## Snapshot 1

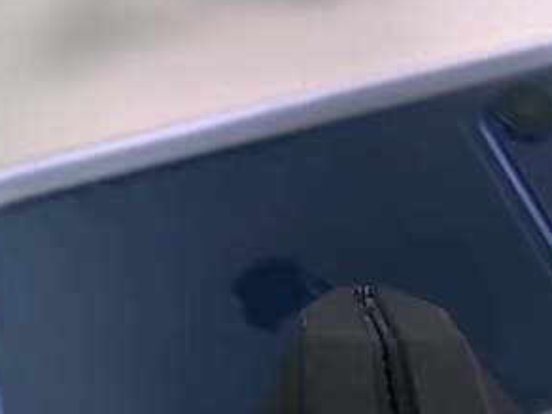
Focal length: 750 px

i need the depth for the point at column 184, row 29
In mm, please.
Maybe 223 millimetres.

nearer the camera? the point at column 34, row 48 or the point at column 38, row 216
It's the point at column 38, row 216.

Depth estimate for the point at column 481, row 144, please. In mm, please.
It's 176 millimetres away.

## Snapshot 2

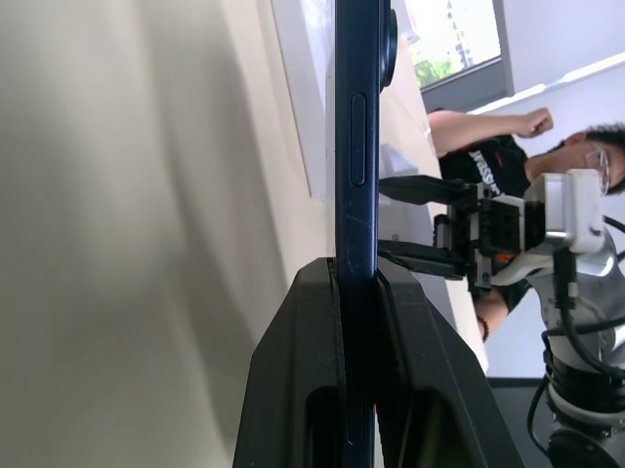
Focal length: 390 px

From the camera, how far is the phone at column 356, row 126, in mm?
Around 79 millimetres.

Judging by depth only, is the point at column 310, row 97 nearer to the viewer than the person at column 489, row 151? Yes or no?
Yes.

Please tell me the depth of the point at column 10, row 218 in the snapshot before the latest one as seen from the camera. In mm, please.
It's about 159 millimetres away.

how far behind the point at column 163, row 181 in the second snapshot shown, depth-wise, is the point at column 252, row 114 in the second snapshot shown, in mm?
Just about 66 millimetres.

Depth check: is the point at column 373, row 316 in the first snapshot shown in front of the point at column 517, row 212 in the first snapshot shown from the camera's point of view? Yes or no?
Yes.

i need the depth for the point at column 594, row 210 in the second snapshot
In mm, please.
Looks like 205 millimetres.

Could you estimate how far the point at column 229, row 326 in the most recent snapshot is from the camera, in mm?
Its depth is about 150 millimetres.

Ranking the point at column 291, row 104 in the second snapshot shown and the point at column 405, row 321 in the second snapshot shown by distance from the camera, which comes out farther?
The point at column 291, row 104 in the second snapshot shown, it's more distant.

